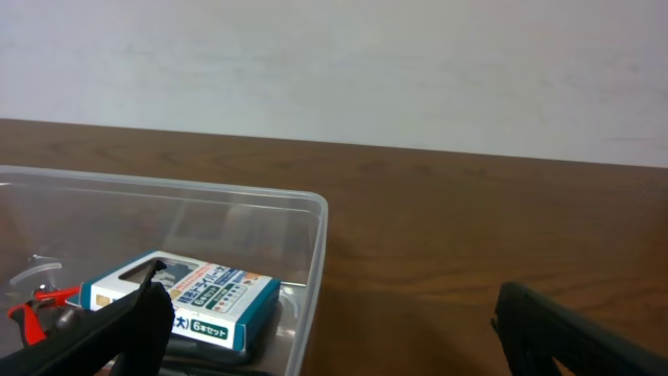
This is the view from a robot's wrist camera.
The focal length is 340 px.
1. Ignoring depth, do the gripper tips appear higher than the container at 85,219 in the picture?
No.
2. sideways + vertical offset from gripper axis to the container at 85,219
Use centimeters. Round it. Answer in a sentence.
In the gripper frame, pointing the fingers straight at the container at 85,219 calls for a shift of 22 centimeters to the left and 8 centimeters down.
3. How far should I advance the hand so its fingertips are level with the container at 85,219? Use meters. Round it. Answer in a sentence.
The approach-axis offset between the TCP and the container at 85,219 is 0.18 meters.
